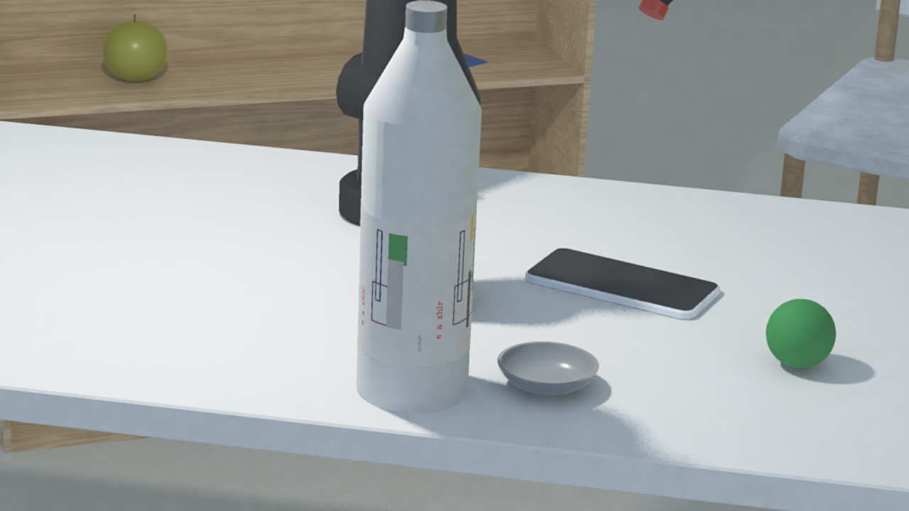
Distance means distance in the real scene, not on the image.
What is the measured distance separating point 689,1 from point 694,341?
332.5 cm

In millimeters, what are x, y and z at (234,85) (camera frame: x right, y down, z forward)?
(-285, -221, 2861)

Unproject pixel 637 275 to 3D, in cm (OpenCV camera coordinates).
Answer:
(16.1, 1.8, 194.3)

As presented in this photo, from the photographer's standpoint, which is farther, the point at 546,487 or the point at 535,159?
the point at 535,159

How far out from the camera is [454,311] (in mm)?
1673

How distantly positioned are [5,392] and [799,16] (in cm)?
353.8

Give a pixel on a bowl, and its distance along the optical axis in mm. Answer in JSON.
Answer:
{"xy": [547, 367], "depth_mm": 1769}

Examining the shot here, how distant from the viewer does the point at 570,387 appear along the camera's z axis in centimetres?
171.0

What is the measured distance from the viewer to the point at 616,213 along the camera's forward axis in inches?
82.82

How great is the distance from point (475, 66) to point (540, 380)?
4.213ft

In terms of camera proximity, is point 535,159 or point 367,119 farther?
point 535,159

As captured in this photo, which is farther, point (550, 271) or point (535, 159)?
point (535, 159)

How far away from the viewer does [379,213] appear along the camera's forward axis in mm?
1642

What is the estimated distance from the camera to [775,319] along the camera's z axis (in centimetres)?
178.0

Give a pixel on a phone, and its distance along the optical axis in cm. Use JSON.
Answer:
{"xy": [623, 283], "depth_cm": 192.6}

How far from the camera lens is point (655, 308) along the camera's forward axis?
188.5 centimetres

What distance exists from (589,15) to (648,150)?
120.8cm

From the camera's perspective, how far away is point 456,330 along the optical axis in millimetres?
1682

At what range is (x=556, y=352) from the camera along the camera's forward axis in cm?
177.4
